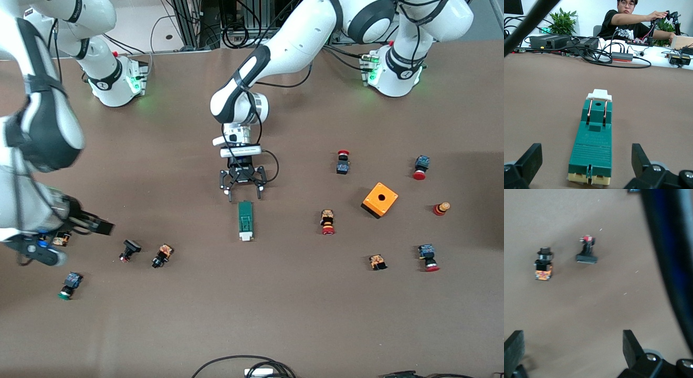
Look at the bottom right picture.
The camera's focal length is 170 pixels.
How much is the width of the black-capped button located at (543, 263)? roughly 1.7 inches
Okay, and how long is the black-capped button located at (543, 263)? roughly 3.1 inches
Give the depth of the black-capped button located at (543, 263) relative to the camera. roughly 15.7 inches
